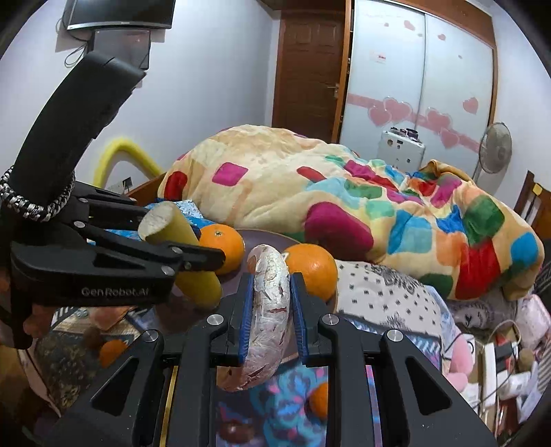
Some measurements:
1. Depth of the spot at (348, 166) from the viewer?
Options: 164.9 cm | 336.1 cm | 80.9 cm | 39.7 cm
80.9 cm
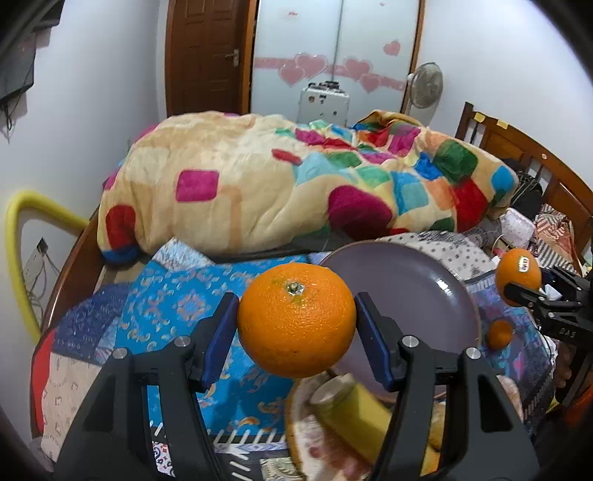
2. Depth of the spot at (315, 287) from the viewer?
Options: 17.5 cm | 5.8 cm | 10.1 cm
10.1 cm
